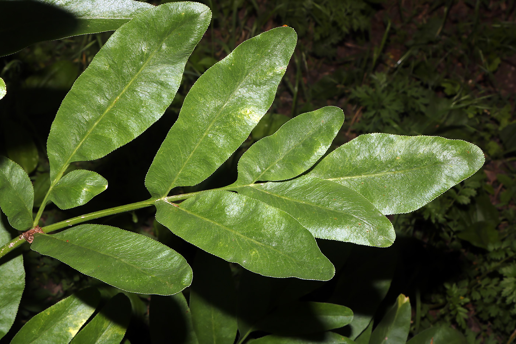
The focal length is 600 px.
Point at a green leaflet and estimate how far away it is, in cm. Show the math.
Position in the image: (246, 234)
Endpoints: (156, 202), (333, 265)
Size in pixels = sqrt((333 - 156)^2 + (265 - 202)^2) = 188 px
Physical size: about 7.0 cm
Depth = focal length * physical size / size in pixels = 600 * 7.0 / 188 = 22.3 cm
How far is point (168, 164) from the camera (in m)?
0.247
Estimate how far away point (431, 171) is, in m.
0.242
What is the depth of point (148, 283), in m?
0.209
